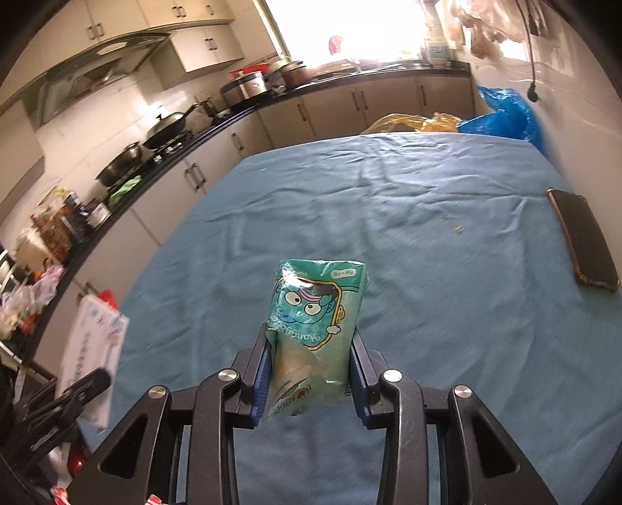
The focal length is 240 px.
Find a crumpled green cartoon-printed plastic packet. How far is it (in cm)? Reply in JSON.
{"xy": [317, 330], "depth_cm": 10.4}
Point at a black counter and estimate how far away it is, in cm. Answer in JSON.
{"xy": [218, 124], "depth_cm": 124.8}
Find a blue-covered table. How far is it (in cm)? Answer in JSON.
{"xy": [427, 217], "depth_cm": 23.1}
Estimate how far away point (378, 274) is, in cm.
20.5
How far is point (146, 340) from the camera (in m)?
0.24
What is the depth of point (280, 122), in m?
1.44
